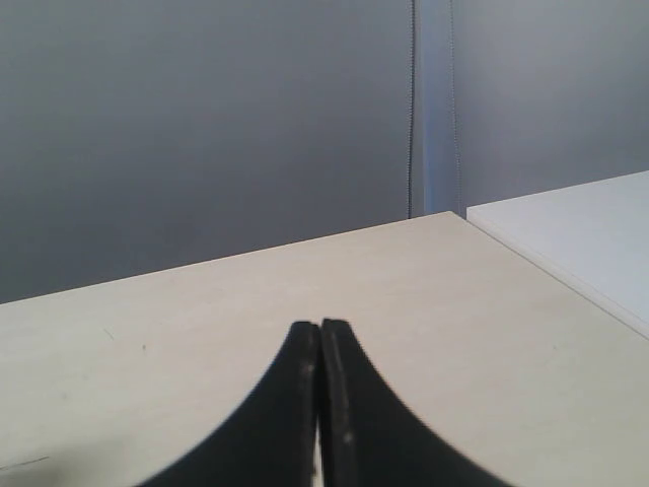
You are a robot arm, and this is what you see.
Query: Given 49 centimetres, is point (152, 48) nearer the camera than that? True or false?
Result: false
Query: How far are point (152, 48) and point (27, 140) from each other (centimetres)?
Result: 25.8 centimetres
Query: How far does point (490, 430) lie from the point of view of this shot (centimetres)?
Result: 37.1 centimetres
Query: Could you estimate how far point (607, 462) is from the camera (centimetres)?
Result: 33.5 centimetres
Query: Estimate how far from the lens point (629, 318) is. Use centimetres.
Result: 47.0 centimetres
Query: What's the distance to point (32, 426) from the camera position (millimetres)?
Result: 430 millimetres
